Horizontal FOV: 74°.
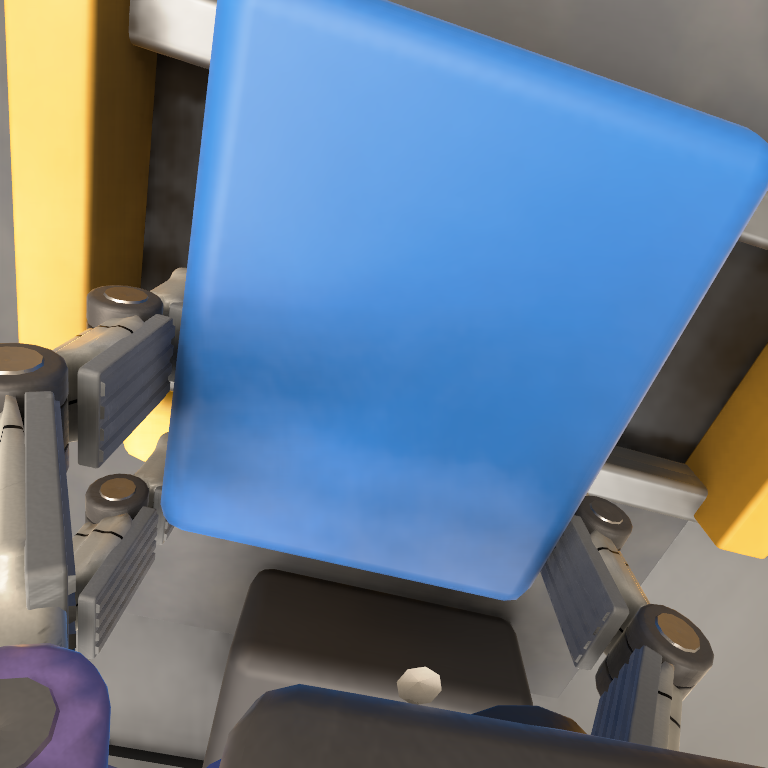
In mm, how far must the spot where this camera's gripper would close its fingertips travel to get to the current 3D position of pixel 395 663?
127

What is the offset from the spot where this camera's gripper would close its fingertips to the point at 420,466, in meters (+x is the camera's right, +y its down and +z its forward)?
(0.013, -0.001, -0.039)

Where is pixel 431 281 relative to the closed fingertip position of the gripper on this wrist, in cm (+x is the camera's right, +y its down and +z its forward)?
(1.3, -3.8, -5.8)

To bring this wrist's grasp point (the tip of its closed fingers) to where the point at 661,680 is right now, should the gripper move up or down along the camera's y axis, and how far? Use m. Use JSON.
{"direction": "down", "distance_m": 0.035}

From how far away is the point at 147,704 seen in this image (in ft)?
1.028

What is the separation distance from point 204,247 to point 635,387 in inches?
3.50

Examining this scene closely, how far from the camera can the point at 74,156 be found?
127 millimetres

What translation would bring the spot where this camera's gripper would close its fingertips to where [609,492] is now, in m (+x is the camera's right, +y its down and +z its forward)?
(0.090, 0.022, 0.040)

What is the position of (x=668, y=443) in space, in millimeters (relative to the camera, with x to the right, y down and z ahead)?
(115, 24, 206)

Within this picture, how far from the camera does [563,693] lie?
303 mm

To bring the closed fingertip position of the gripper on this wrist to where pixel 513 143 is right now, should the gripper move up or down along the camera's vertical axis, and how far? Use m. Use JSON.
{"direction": "up", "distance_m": 0.059}

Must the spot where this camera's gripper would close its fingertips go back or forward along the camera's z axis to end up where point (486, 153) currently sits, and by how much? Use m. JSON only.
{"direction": "back", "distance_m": 0.068}

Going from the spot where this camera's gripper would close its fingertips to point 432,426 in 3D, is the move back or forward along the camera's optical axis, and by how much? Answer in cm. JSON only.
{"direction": "back", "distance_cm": 4.4}

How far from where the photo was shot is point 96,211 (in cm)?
13.6

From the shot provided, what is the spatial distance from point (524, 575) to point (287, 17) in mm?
127

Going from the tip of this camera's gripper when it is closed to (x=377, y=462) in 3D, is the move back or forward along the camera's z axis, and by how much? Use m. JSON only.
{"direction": "back", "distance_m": 0.039}

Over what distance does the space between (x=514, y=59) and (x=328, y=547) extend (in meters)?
0.108

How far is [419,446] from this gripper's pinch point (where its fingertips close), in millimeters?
44

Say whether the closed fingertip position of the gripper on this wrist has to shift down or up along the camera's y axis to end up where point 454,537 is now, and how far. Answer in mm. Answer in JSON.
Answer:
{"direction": "down", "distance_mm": 18}

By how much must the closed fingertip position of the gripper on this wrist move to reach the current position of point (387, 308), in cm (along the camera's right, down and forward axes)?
(0.5, -3.3, -5.6)
